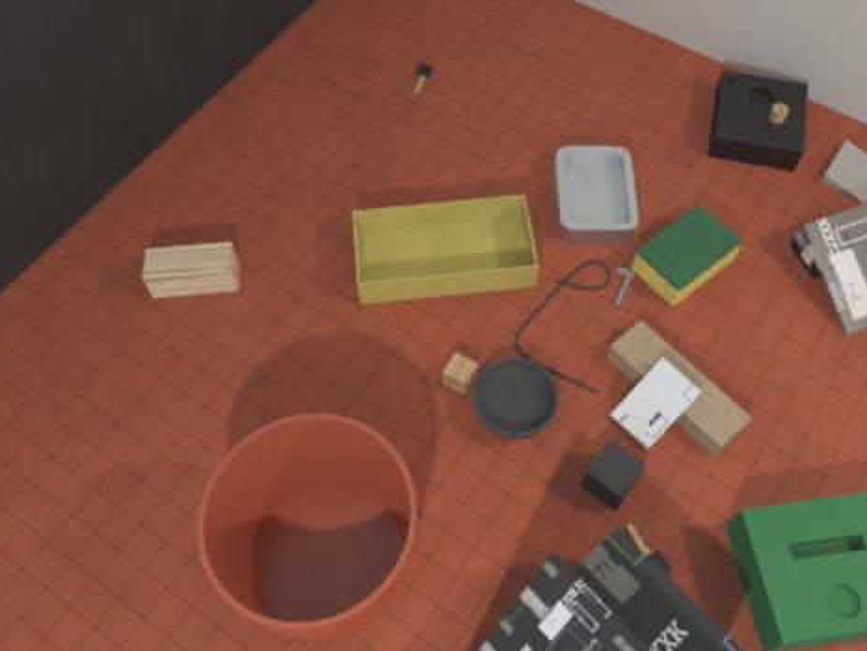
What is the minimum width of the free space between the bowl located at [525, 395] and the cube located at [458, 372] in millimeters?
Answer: Roughly 7 mm.
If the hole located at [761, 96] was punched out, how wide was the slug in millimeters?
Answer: Roughly 27 mm.
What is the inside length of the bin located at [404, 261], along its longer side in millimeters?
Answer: Roughly 177 mm.
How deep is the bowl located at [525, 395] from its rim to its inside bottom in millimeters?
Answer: Roughly 18 mm.
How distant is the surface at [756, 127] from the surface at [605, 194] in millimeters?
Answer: Roughly 186 mm.
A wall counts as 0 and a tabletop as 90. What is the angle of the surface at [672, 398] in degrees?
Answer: Roughly 58°.
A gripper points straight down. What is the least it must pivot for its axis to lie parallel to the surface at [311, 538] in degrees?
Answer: Roughly 90°.
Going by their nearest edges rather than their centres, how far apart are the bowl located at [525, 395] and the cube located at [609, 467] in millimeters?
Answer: Roughly 53 mm.
